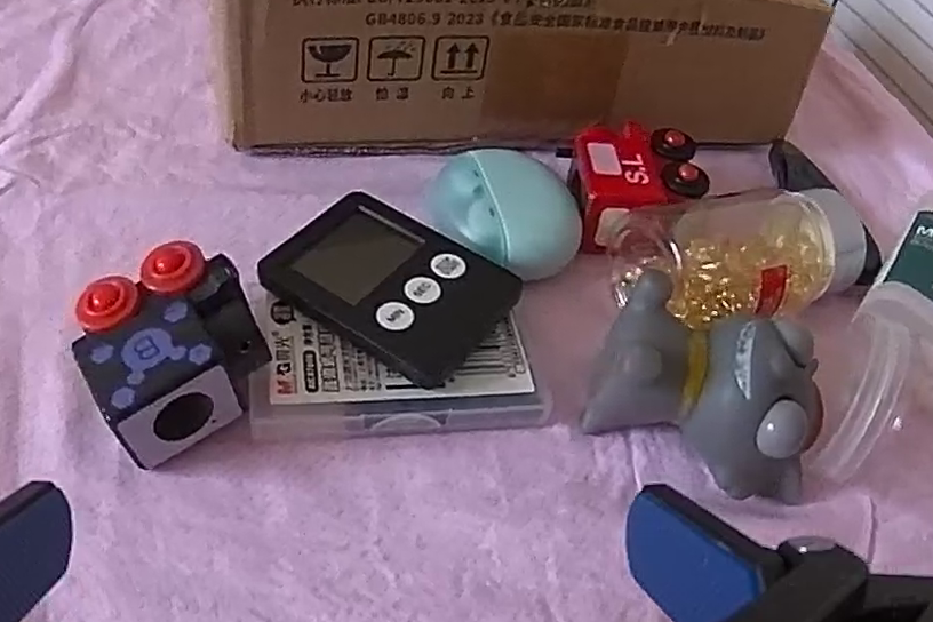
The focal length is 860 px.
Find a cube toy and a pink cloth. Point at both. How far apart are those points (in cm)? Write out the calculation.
Cube toy: pixel (173, 343), depth ≈ 21.9 cm
Pink cloth: pixel (26, 127), depth ≈ 32.8 cm
Offset in the image plane ≈ 11.8 cm
Depth offset = 32.8 − 21.9 = 10.9 cm
Straight-line distance = √(offset in the image plane² + depth offset²) = √(11.8² + 10.9²) = 16.1 cm
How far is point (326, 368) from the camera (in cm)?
24.4
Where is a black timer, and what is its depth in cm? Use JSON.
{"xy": [369, 271], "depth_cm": 25.9}
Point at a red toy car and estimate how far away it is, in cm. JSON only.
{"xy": [623, 168], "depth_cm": 29.2}
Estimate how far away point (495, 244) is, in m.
0.276
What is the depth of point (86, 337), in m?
0.239
